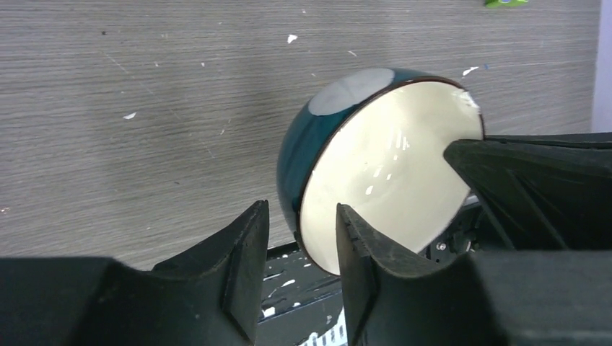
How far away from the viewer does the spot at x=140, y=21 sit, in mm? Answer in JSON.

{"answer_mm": 230}

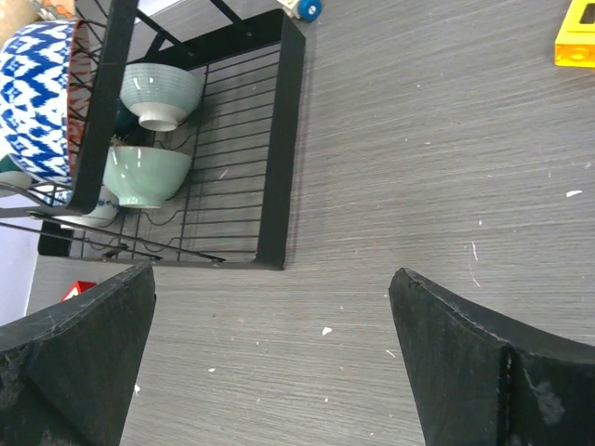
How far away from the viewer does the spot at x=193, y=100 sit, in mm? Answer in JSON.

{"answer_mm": 519}

